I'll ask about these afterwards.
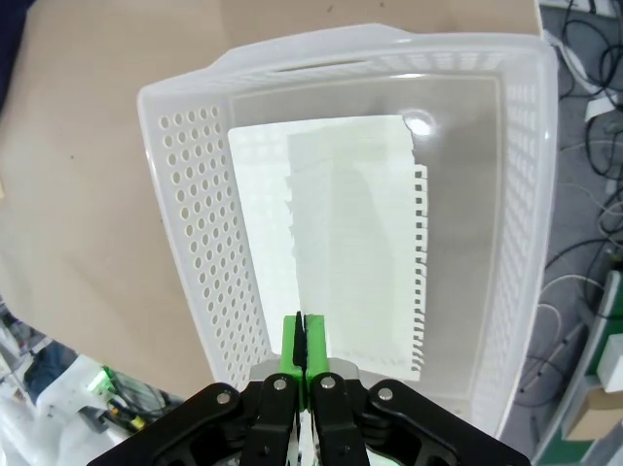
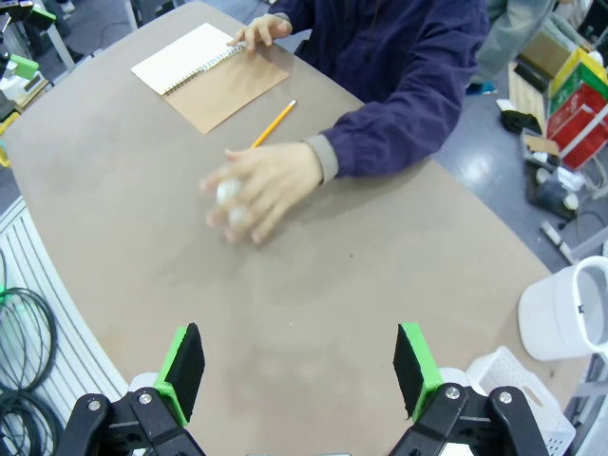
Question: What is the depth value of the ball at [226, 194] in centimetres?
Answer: 41.1

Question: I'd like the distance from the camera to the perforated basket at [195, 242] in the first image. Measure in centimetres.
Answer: 23.1

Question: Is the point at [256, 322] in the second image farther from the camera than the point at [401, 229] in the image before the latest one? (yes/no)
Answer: Yes

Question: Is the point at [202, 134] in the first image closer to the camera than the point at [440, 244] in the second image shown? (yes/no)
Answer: Yes

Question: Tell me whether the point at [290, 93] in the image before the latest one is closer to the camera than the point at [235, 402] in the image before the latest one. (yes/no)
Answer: No

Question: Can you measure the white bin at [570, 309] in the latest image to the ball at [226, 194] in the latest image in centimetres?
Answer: 46.6

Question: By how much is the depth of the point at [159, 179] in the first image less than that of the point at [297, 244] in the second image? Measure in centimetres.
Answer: 29.9

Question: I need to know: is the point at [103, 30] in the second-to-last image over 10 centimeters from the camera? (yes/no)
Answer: Yes

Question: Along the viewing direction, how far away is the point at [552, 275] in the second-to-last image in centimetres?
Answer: 97.4

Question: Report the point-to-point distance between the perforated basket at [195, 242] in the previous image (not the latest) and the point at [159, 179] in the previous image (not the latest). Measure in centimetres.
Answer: 5.3

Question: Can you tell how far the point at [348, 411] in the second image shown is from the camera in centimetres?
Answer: 41.3

